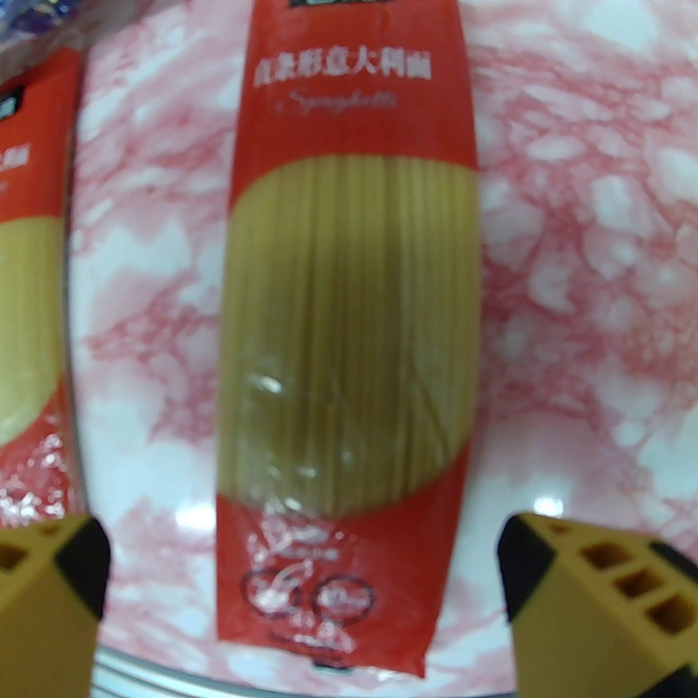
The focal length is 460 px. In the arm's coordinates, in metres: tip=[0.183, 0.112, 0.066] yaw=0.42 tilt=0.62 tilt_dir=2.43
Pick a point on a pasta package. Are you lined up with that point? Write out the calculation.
Pasta package: pixel (350, 330)
Going straight down, the gripper lands at: (353, 502)
Error right in the picture ≈ -0.001 m
Error up in the picture ≈ 0.052 m
Picture right, in the arm's axes = (cos(yaw), sin(yaw)) = (cos(0.42), sin(0.42)) = (0.913, 0.408)
Picture up, in the arm's axes = (-sin(yaw), cos(yaw)) = (-0.408, 0.913)
Move = error right · picture right + error up · picture up = -0.001 · (0.913, 0.408) + 0.052 · (-0.408, 0.913) = (-0.022, 0.047) m
Goal = tip + move = (0.183, 0.112) + (-0.022, 0.047) = (0.161, 0.159) m
Length of the move = √((-0.022)² + 0.047²) = 0.052 m
Lined up (within 0.02 m)? 0.052 ≥ 0.02, so no
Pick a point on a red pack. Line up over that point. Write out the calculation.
Red pack: pixel (341, 76)
Going straight down, the gripper lands at: (353, 502)
Error right in the picture ≈ 0.002 m
Error up in the picture ≈ 0.134 m
Picture right, in the arm's axes = (cos(yaw), sin(yaw)) = (cos(0.42), sin(0.42)) = (0.913, 0.408)
Picture up, in the arm's axes = (-sin(yaw), cos(yaw)) = (-0.408, 0.913)
Move = error right · picture right + error up · picture up = 0.002 · (0.913, 0.408) + 0.134 · (-0.408, 0.913) = (-0.053, 0.123) m
Goal = tip + move = (0.183, 0.112) + (-0.053, 0.123) = (0.130, 0.235) m
Length of the move = √((-0.053)² + 0.123²) = 0.134 m
Lined up already (within 0.02 m)? 0.134 ≥ 0.02, so no
